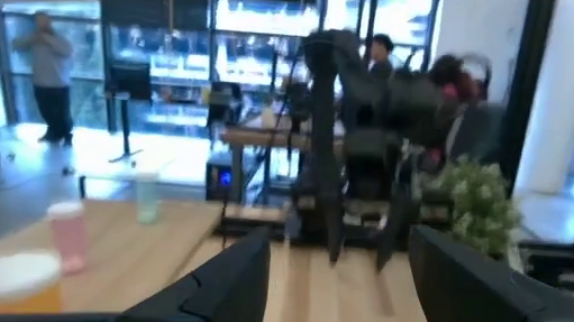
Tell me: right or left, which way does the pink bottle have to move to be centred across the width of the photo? Right.
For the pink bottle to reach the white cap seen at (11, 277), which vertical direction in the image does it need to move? Down.
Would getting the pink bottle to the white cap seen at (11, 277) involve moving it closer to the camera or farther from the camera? Closer.
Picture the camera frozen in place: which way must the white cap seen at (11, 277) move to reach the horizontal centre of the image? Right.
